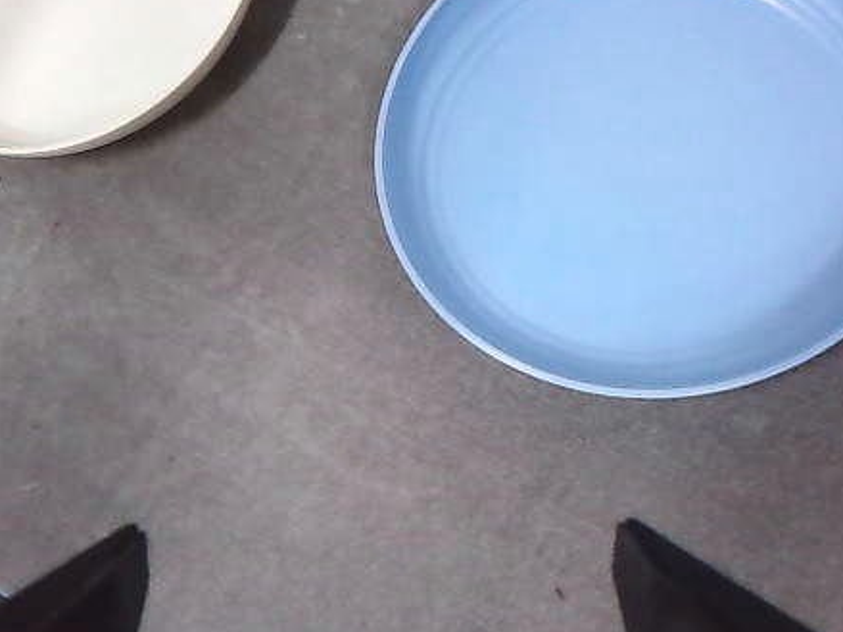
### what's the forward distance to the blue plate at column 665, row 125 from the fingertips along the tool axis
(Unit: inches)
The blue plate at column 665, row 125: 9.6 in.

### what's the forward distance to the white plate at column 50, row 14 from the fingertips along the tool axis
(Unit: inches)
The white plate at column 50, row 14: 14.1 in.

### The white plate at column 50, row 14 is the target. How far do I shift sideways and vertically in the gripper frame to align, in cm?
Move the gripper 16.4 cm left and 6.8 cm up.

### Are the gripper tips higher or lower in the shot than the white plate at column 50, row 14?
In the shot, the gripper tips appear lower than the white plate at column 50, row 14.

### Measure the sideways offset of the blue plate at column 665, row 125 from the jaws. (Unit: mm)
Something like 111 mm right.

